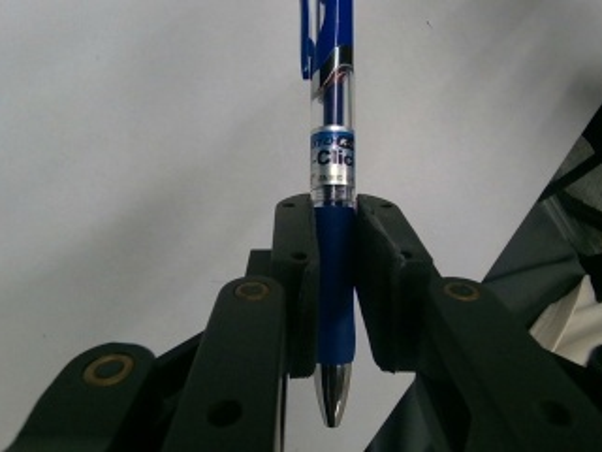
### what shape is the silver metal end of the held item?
It's a cone that tapers to a narrow point.

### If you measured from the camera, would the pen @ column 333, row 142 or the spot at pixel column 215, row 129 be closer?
The pen @ column 333, row 142.

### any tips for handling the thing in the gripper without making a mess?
Hold it gently by the blue grip and keep the metal tip off any surface you don't want marked.

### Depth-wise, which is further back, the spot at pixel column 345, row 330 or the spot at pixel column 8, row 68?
The spot at pixel column 8, row 68.

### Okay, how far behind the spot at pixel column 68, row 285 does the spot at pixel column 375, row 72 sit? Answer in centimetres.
About 7 centimeters.

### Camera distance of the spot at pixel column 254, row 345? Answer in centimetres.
About 6 centimeters.

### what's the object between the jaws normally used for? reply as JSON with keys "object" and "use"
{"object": "pen", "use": "writing or drawing with ink"}

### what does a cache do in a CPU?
It keeps recently or frequently used data close to the cores so they don't have to wait on slower main memory.

